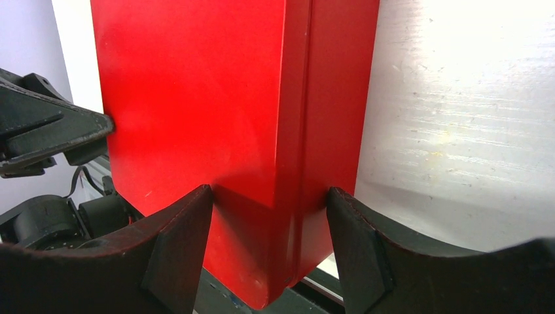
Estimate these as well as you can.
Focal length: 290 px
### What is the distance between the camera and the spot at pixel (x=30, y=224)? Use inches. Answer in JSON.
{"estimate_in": 14.2}

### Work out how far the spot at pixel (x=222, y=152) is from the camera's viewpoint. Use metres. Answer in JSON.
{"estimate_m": 0.136}

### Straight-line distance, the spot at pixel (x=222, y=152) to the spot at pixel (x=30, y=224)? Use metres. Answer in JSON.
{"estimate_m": 0.377}

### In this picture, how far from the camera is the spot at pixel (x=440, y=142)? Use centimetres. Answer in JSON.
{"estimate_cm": 13.5}

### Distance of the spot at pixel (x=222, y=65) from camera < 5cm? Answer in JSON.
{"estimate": false}

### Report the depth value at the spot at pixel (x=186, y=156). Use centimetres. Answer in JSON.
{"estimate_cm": 16.1}

